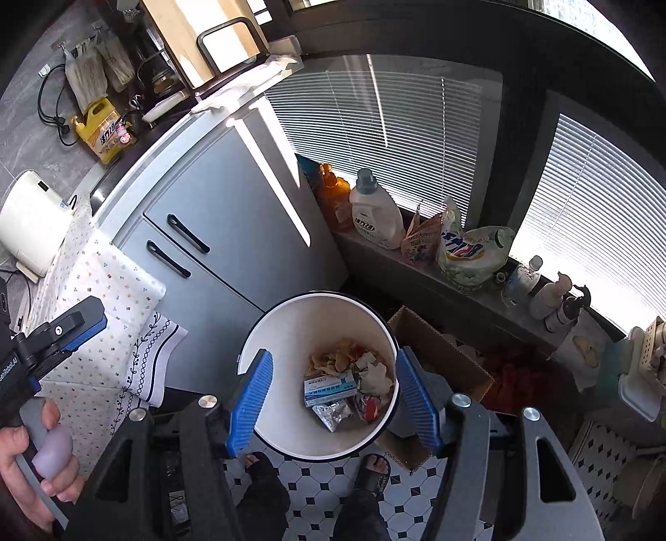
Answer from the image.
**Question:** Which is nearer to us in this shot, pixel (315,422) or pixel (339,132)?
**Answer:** pixel (315,422)

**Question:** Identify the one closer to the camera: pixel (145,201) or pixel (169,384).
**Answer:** pixel (145,201)

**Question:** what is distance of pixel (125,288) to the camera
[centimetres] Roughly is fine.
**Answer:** 33 cm

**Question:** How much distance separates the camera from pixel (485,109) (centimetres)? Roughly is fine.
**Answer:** 31 cm

